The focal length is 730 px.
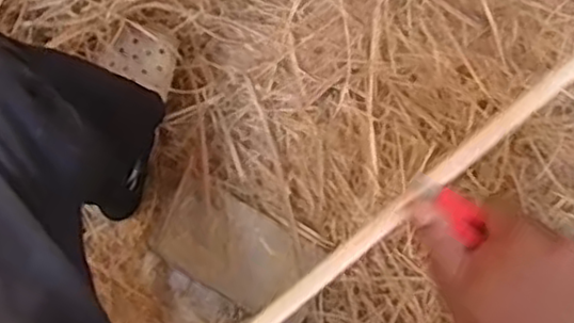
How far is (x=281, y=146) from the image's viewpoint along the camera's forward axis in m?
0.91

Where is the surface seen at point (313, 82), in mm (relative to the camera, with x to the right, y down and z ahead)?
(33, -101, 934)

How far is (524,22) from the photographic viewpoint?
93.0 centimetres

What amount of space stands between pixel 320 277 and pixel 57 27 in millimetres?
474

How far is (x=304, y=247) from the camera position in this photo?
2.882 ft

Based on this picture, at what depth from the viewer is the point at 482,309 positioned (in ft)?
1.44

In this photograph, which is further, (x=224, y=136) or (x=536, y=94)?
(x=224, y=136)

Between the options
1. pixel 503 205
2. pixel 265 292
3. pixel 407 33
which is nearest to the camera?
pixel 503 205

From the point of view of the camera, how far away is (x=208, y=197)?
891 mm

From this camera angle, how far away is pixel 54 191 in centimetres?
52.5

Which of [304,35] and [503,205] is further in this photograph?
[304,35]

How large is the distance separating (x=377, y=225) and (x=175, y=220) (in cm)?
49.0

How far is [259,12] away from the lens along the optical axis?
37.87 inches

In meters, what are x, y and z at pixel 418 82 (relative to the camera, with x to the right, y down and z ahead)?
(0.163, -0.099, 0.925)

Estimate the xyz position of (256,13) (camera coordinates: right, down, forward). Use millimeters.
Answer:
(-40, -196, 959)

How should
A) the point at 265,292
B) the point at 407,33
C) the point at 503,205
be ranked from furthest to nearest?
the point at 407,33, the point at 265,292, the point at 503,205

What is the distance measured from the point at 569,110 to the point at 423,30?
0.20 meters

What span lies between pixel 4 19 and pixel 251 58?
0.34 meters

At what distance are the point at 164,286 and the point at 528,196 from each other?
1.511ft

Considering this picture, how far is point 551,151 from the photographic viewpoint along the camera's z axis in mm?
905

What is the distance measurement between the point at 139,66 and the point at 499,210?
1.890 ft

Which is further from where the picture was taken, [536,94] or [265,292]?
[265,292]

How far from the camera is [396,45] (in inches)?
36.91
